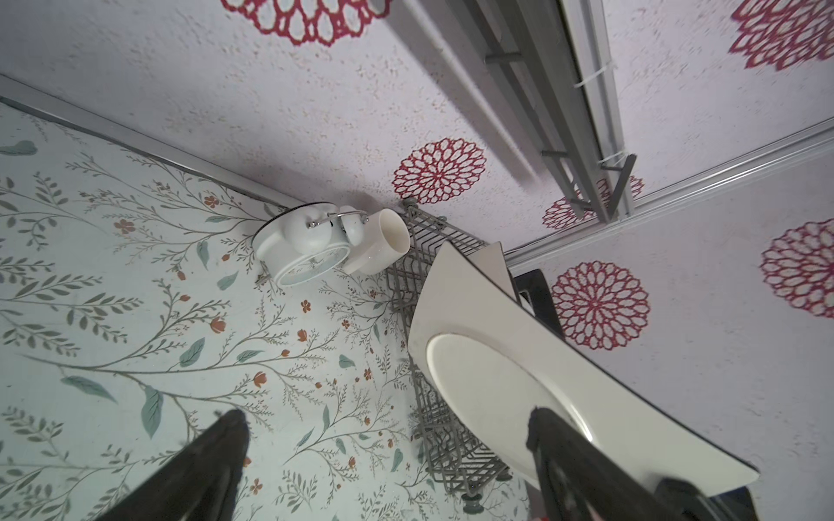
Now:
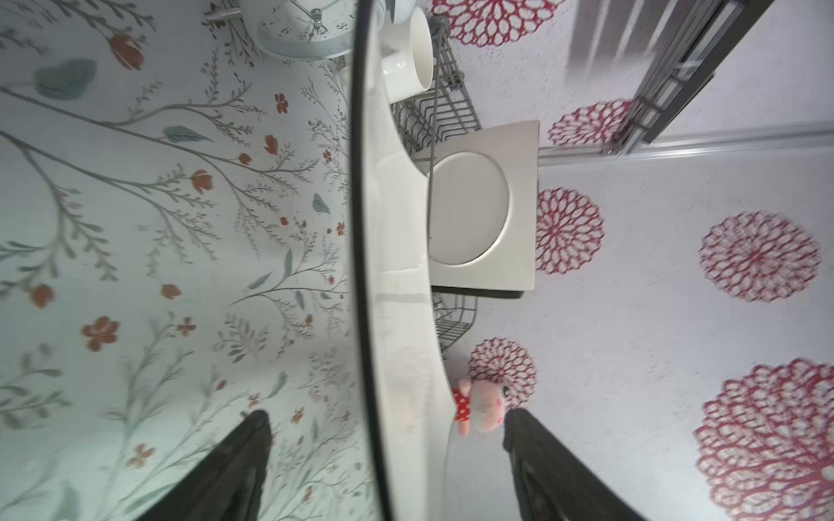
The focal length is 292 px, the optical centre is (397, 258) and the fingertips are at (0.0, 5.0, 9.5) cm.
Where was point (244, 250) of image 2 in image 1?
[291, 417]
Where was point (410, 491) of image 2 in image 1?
out of view
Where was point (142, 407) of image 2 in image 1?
out of view
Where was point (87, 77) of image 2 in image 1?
[200, 347]
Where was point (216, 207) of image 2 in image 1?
[270, 392]
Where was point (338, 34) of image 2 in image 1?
[330, 257]
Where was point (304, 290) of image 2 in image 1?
[343, 436]
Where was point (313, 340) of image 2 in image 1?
[359, 481]
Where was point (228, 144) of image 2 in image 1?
[274, 348]
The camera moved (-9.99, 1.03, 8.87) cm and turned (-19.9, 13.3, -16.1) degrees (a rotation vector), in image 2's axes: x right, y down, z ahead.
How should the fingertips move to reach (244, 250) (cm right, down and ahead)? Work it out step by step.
Match in image 1: (291, 417)
Lens distortion: small
Without the rotation = (291, 417) rotated by (19.9, -13.3, 16.1) degrees = (194, 271)
Shift in x = 194 - 244 = -50 px
Pixels from centre = 194 - 397 = -203 px
Depth = (focal length * move right - pixels from centre * move ahead) / shift = (292 * (-9.99) - (-203) * 8.87) / (-50) = (-2917.08 - (-1800.61)) / (-50) = -1116.47 / (-50) = 22.3 cm
Right of the camera = (x - centre x) * depth / focal length = (244 - 397) * 22.3 / 292 = -11.7 cm
Down from the camera = (y - centre y) * depth / focal length = (250 - 258) * 22.3 / 292 = -0.6 cm
Offset = (right, down, depth) - fingertips = (-11.7, -0.6, 22.3) - (0.0, 5.0, 9.5) = (-11.7, -5.6, 12.8) cm
Between the fingers? no
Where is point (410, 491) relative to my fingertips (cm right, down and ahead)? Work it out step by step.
Match in image 1: out of view, so can't triangulate
Depth by eye: about 8.5 cm
Right of the camera: about 0.4 cm
Down from the camera: about 6.4 cm
Offset = (right, down, depth) - fingertips = (0.4, 6.4, 8.5) - (0.0, 5.0, 9.5) = (0.4, 1.4, -1.0) cm
Between the fingers? yes
